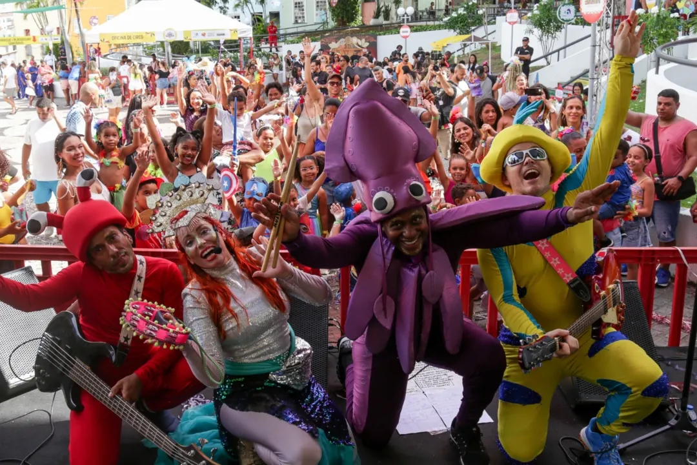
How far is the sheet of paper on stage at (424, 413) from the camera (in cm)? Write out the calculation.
Edge pixels: (396, 427), (446, 427)
Actual size ≈ 29.1 cm
Apparent size = 446 - 396 = 50 px
Focal length ≈ 670 px
Depth = focal length × actual size / apparent size = 670 × 29.1 / 50 = 389.9 cm
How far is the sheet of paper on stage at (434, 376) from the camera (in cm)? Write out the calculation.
Edge pixels: (413, 371), (459, 384)
Actual size ≈ 30.9 cm
Apparent size = √((459 - 413)² + (384 - 371)²) = 48 px
Depth = focal length × actual size / apparent size = 670 × 30.9 / 48 = 431.3 cm
